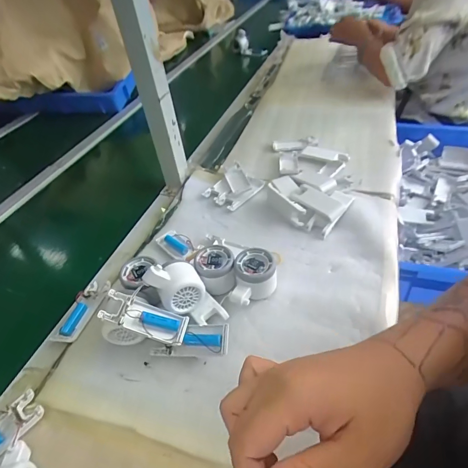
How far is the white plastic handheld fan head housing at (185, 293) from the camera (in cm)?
45.8
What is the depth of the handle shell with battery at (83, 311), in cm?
49.9
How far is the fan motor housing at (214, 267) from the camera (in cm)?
50.3
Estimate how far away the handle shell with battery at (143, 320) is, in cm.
43.0
